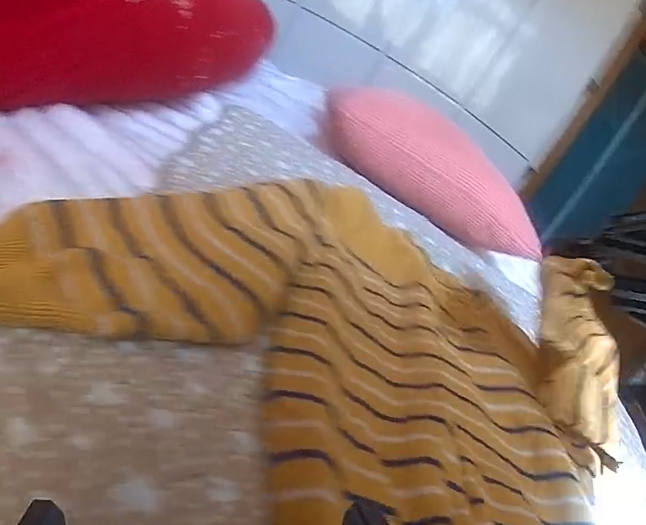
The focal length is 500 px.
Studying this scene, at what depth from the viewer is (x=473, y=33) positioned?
7.133 feet

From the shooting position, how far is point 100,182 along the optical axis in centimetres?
35.5

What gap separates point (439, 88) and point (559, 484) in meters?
2.218

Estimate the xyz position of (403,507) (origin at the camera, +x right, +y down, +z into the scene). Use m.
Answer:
(0.047, 0.125, 0.240)

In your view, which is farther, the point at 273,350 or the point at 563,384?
the point at 563,384

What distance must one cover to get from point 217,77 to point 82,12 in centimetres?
33.8

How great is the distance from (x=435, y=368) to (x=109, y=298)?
0.245m

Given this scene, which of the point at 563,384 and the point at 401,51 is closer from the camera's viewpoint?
the point at 563,384

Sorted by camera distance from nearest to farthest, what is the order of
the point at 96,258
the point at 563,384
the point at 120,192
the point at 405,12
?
1. the point at 96,258
2. the point at 120,192
3. the point at 563,384
4. the point at 405,12

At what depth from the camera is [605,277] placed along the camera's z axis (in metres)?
0.405

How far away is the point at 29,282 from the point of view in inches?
8.30

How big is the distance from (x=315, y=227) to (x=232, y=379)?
204mm

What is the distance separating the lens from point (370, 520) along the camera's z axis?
96mm

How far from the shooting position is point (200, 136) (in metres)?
0.553

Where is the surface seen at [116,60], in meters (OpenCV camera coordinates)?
(-0.180, -0.201, 0.424)

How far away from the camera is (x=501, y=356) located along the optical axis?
507 millimetres

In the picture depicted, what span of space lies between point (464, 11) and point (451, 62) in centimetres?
27.2

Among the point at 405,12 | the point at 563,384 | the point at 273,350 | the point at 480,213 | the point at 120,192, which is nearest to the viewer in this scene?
the point at 273,350

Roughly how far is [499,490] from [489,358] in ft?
0.615

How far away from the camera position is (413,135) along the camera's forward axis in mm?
792

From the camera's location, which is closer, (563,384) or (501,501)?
(501,501)

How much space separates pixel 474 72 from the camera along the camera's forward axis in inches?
88.89

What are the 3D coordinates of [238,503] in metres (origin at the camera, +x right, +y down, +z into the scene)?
(-0.033, 0.101, 0.191)
